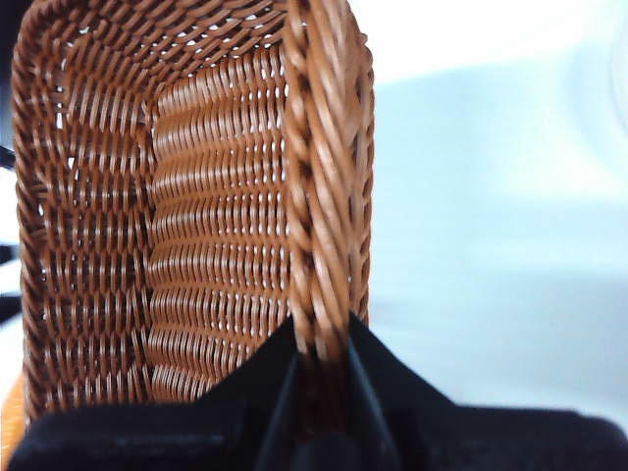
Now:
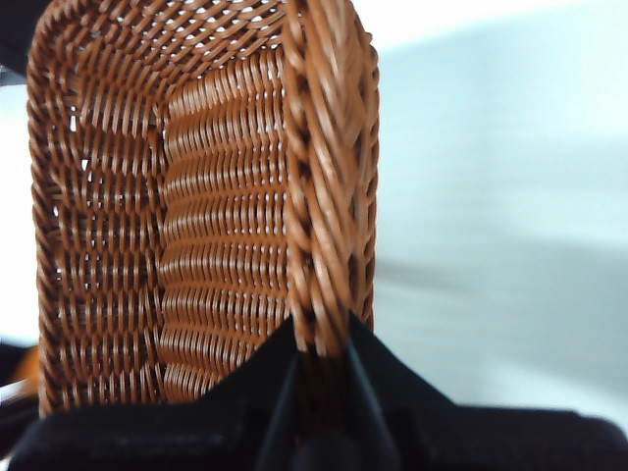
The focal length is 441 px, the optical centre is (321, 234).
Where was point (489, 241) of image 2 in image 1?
hidden
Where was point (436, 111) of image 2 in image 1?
hidden
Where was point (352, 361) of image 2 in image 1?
on the gripper
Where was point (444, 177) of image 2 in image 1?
hidden
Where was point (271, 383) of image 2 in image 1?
on the gripper
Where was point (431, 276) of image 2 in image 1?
hidden
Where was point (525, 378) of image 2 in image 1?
hidden
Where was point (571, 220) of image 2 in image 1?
[405, 257]
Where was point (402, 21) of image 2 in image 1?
hidden
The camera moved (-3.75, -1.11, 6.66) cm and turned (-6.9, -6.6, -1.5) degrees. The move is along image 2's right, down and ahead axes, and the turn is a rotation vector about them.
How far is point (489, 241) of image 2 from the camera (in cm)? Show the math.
Match in image 1: hidden, so can't triangulate
Depth by eye ≈ 25.4 cm
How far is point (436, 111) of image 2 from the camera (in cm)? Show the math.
Match in image 1: hidden, so can't triangulate
Depth by eye ≈ 29.2 cm
